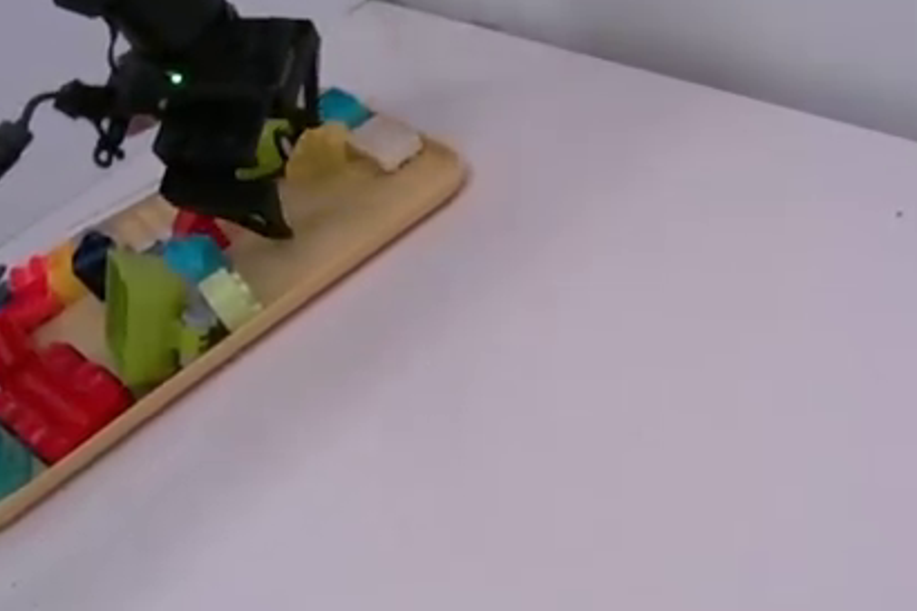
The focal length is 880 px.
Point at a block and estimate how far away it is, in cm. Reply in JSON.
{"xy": [146, 296], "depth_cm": 48.8}
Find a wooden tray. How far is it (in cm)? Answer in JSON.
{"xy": [345, 218], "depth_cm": 58.3}
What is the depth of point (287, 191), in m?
0.641
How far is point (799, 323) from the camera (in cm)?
39.1
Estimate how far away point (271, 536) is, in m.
0.410
